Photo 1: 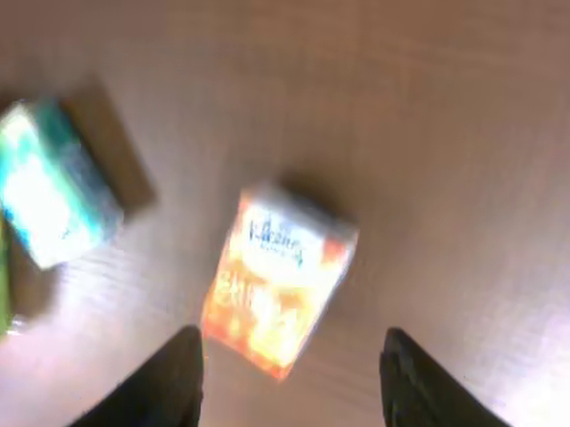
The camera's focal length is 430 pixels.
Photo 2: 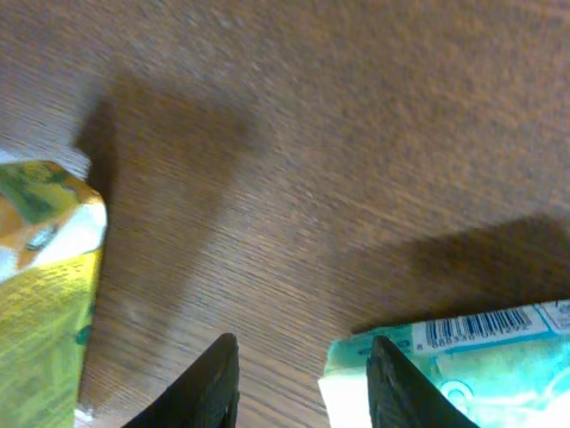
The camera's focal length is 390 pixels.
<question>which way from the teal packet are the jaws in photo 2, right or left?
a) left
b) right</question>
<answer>a</answer>
